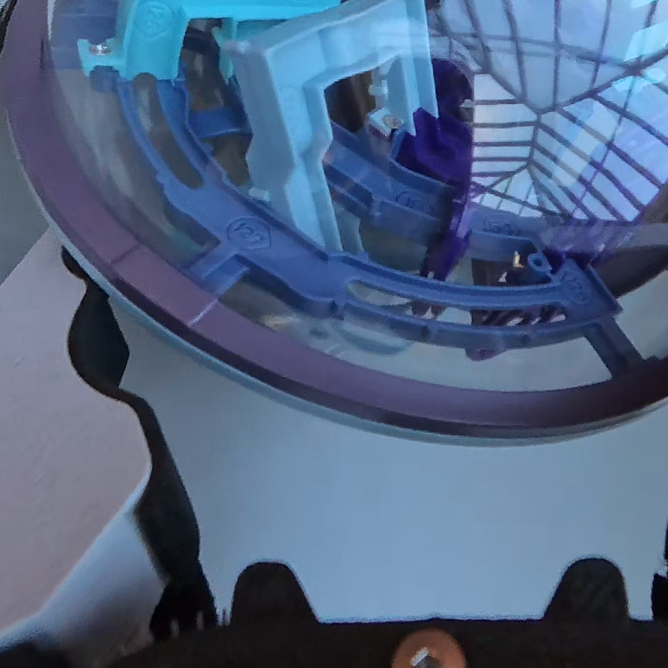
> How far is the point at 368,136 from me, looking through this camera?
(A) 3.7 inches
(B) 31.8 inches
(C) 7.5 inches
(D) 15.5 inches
(A) 3.7 inches
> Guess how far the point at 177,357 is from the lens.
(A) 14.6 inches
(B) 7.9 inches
(B) 7.9 inches
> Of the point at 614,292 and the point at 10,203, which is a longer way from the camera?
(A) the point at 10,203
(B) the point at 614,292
(A) the point at 10,203
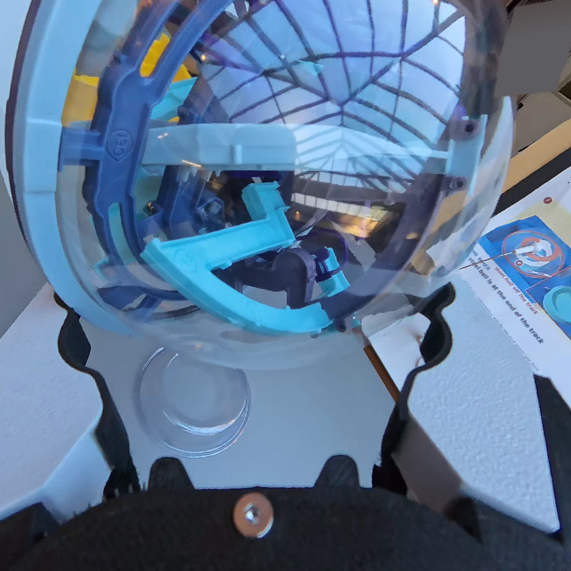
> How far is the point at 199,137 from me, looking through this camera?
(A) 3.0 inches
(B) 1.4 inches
(A) 3.0 inches
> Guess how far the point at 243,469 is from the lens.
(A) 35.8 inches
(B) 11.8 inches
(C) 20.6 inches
(B) 11.8 inches
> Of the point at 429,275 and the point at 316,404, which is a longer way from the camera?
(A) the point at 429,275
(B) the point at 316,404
(B) the point at 316,404
